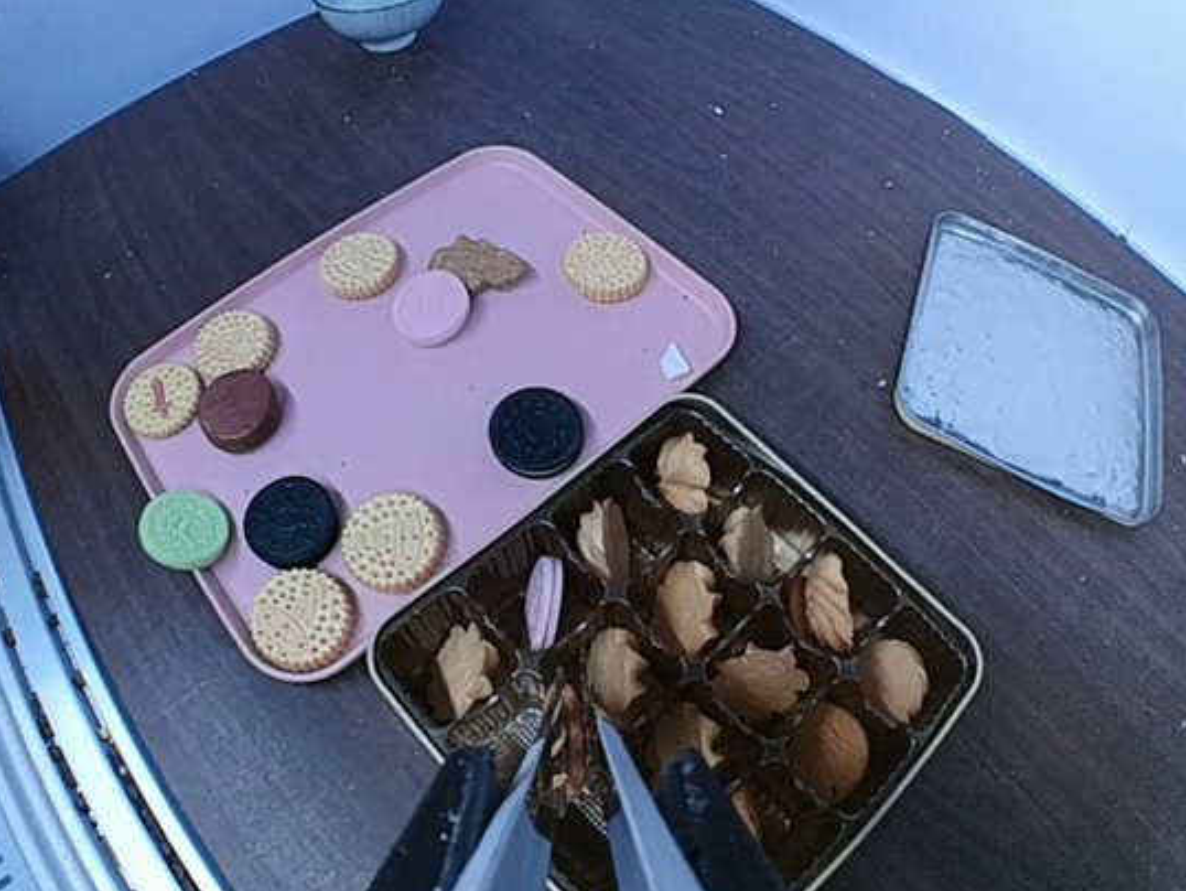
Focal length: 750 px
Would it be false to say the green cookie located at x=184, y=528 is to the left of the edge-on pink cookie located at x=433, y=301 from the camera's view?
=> no
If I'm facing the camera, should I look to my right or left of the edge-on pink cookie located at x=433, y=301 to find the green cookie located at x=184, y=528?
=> right
